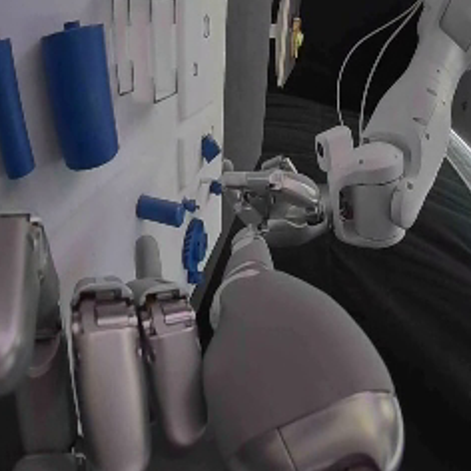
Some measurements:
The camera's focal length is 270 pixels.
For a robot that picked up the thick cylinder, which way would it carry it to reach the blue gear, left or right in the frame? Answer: right
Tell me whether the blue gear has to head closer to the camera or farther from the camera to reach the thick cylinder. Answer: closer
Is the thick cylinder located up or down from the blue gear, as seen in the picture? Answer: up
